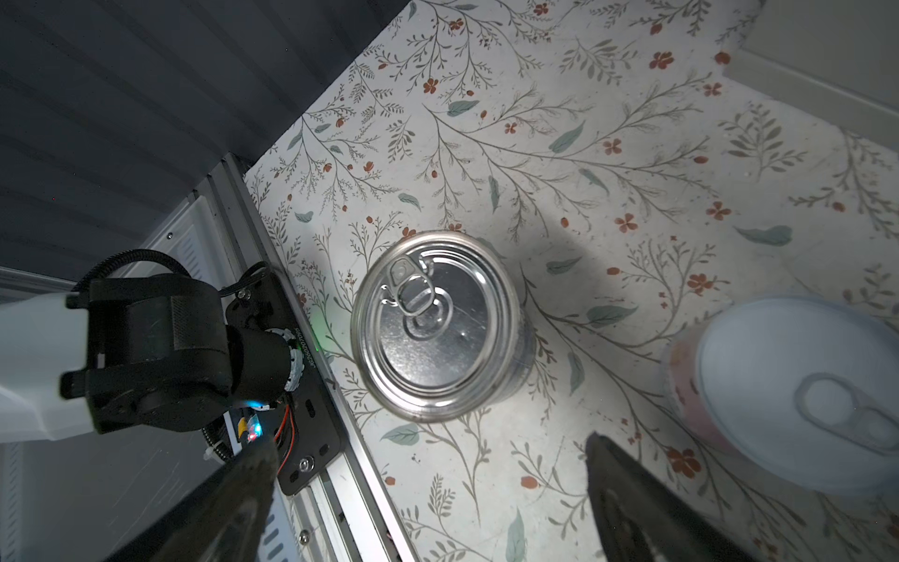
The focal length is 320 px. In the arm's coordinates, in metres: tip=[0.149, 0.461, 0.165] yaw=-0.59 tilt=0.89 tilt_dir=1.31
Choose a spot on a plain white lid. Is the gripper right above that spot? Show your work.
Plain white lid: pixel (775, 340)
Going straight down, the gripper lands at: (506, 421)
Offset right in the image ≈ 0.132 m
Offset up in the image ≈ 0.037 m
Image right, in the arm's axes = (cos(yaw), sin(yaw)) = (cos(-0.59), sin(-0.59)) = (0.831, -0.556)
Image up, in the arm's axes = (-sin(yaw), cos(yaw)) = (0.556, 0.831)
Move = offset right × image right + offset up × image up = 0.132 × (0.831, -0.556) + 0.037 × (0.556, 0.831) = (0.130, -0.043) m
Goal = tip + move = (0.149, 0.461) + (0.130, -0.043) = (0.279, 0.418) m
Length of the move = √(0.130² + (-0.043)²) = 0.137 m
Lined up (within 0.02 m)? 0.137 ≥ 0.02, so no
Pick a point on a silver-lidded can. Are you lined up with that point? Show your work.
Silver-lidded can: pixel (441, 332)
Going straight down, the gripper lands at: (506, 421)
Offset right in the image ≈ -0.010 m
Offset up in the image ≈ 0.042 m
Image right, in the arm's axes = (cos(yaw), sin(yaw)) = (cos(-0.59), sin(-0.59)) = (0.831, -0.556)
Image up, in the arm's axes = (-sin(yaw), cos(yaw)) = (0.556, 0.831)
Move = offset right × image right + offset up × image up = -0.010 × (0.831, -0.556) + 0.042 × (0.556, 0.831) = (0.015, 0.040) m
Goal = tip + move = (0.149, 0.461) + (0.015, 0.040) = (0.164, 0.501) m
Length of the move = √(0.015² + 0.040²) = 0.043 m
Lined up (within 0.02 m)? 0.043 ≥ 0.02, so no
